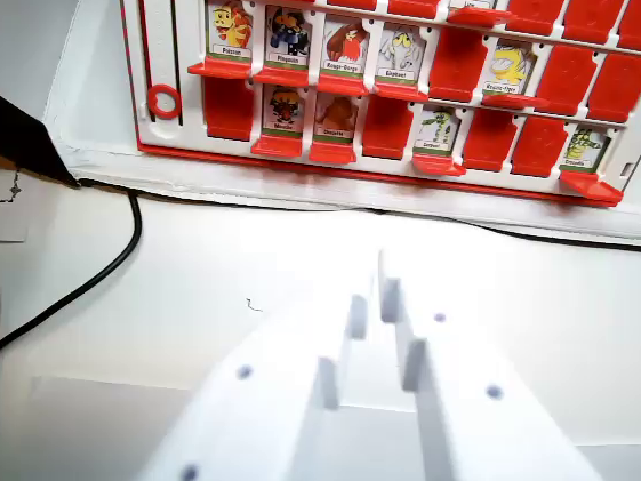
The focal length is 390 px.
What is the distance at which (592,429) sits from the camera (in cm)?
24.6

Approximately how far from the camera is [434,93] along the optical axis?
8.81 inches

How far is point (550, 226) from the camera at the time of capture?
26.5 cm

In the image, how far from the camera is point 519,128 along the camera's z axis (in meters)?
0.234

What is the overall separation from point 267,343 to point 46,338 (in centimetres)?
22.9

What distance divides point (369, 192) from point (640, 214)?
187 mm

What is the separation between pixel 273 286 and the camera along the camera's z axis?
254mm

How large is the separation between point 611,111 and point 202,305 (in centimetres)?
27.2

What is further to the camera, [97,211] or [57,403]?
[97,211]

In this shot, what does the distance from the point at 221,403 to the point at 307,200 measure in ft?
0.682

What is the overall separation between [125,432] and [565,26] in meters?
0.326

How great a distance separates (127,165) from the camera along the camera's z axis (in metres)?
0.255

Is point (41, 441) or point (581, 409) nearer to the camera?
point (41, 441)

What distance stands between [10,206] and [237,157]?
0.145 m

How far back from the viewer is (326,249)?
10.30 inches

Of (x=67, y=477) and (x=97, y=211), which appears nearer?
(x=67, y=477)

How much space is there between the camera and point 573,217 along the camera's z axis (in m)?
0.263

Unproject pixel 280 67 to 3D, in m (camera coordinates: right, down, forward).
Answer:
(-0.023, -0.100, 0.224)

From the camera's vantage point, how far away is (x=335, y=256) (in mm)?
261

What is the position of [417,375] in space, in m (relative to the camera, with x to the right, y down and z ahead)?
(0.018, 0.025, 0.074)

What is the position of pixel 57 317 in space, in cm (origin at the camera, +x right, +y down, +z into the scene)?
(-15.5, 4.5, 24.2)
